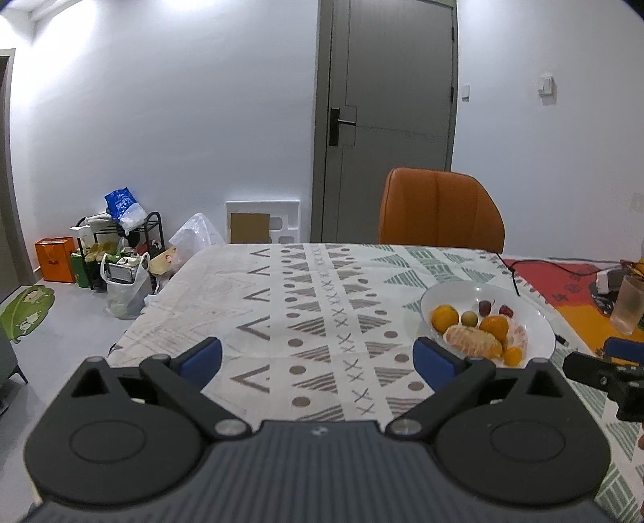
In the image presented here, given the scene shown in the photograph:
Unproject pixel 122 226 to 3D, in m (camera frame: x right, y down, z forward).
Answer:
(-1.246, -0.270, 1.586)

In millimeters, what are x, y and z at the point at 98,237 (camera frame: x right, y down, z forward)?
(-1635, -232, 1769)

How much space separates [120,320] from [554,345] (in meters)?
1.960

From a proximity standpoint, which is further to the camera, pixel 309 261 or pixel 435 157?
pixel 435 157

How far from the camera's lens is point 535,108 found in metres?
0.922

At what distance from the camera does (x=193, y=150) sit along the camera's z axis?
5.428 feet

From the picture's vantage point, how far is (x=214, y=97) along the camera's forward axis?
5.001 feet

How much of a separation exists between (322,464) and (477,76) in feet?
6.390

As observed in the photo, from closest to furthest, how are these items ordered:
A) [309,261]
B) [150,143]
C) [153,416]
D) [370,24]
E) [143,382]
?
[153,416] → [143,382] → [309,261] → [370,24] → [150,143]

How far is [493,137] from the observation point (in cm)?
129.0

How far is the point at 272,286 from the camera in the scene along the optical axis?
0.495 metres

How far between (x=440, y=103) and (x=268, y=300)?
6.013 ft

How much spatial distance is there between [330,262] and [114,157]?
190.2 centimetres

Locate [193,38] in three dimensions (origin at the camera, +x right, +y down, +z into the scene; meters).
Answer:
(-0.783, -1.436, 1.323)

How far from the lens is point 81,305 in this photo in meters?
1.594

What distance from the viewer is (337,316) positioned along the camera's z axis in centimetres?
41.2

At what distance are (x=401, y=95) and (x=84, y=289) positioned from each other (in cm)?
261.6

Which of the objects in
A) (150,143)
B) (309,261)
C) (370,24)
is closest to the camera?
(309,261)

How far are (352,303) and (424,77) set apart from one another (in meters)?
1.790

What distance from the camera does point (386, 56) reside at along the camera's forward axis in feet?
4.839

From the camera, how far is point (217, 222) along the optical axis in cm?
186.4

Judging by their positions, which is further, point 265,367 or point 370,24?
point 370,24

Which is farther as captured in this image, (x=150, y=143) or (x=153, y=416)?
(x=150, y=143)
